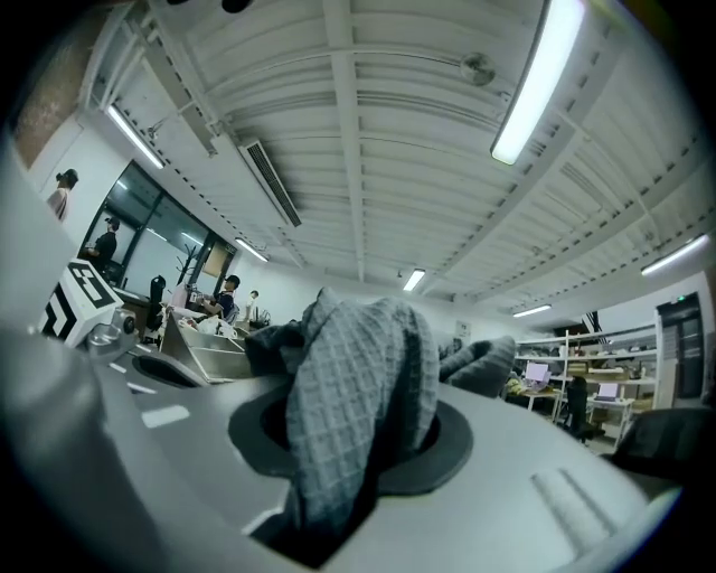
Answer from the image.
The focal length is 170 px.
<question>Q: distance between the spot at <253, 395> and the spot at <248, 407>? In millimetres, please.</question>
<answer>7 mm</answer>
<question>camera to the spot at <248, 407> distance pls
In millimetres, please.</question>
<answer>50 mm</answer>
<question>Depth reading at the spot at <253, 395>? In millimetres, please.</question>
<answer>57 mm</answer>
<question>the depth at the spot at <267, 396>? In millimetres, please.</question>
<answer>57 mm</answer>
